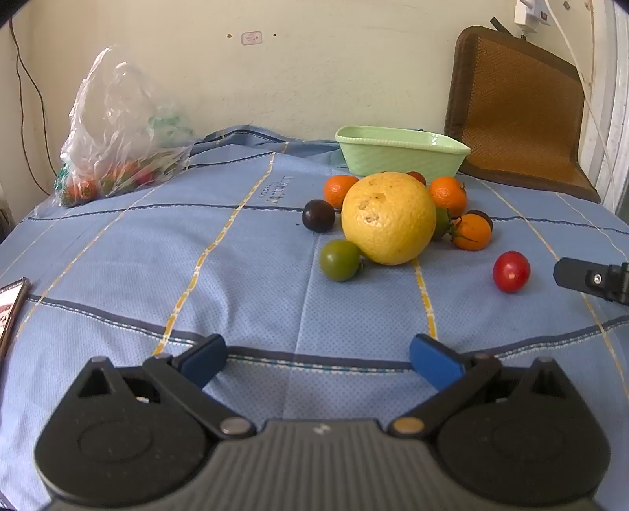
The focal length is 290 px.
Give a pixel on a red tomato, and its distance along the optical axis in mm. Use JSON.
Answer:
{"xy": [511, 271], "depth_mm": 171}

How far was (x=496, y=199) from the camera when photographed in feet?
1.063

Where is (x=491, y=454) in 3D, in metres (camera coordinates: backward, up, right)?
(-0.046, -0.039, 0.036)

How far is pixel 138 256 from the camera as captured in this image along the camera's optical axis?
22.1 centimetres

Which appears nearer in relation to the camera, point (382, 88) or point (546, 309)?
point (546, 309)

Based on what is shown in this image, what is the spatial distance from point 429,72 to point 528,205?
294 mm

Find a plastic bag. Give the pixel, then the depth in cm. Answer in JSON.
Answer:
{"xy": [118, 130], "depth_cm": 32.0}

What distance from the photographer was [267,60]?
39.8cm

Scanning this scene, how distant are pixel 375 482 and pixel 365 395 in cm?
9.1

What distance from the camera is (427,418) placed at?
0.063m

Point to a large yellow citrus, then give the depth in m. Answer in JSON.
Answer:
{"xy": [388, 218], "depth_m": 0.178}

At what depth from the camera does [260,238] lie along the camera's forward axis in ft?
0.782

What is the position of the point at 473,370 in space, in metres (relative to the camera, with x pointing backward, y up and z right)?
(-0.085, -0.033, 0.051)

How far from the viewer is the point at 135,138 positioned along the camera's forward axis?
35.0 cm

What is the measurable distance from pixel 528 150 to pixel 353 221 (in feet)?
1.735

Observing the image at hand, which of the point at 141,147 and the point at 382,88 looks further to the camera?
the point at 382,88

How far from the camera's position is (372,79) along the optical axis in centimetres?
42.3

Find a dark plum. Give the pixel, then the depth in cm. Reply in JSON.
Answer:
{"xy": [318, 216], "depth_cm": 23.7}

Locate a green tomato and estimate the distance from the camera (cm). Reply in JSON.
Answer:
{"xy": [340, 260], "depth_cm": 18.6}

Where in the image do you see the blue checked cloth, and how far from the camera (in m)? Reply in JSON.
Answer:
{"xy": [157, 255], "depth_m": 0.220}

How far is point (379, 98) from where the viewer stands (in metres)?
0.446

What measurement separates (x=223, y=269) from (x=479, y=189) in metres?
0.339

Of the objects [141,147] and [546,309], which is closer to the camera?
[546,309]
